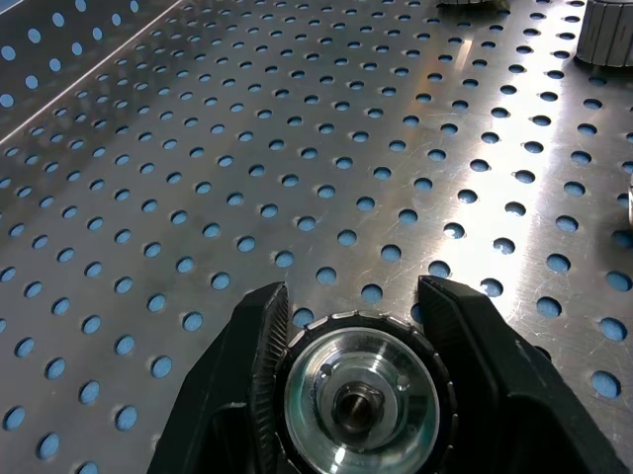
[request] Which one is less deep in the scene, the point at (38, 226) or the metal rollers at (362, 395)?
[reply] The metal rollers at (362, 395).
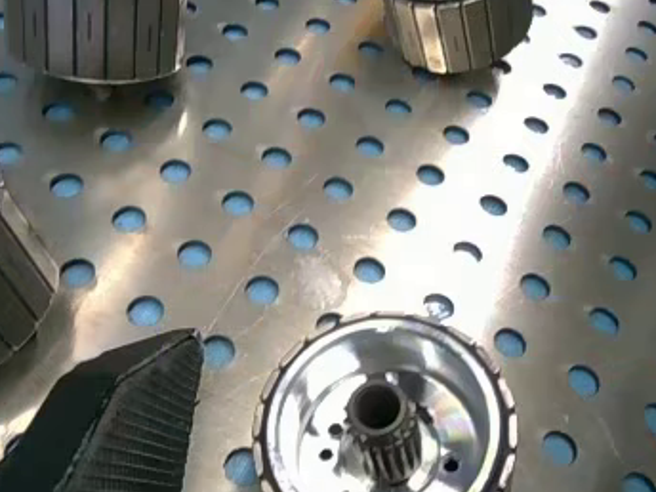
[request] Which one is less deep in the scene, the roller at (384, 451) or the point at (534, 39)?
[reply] The roller at (384, 451).
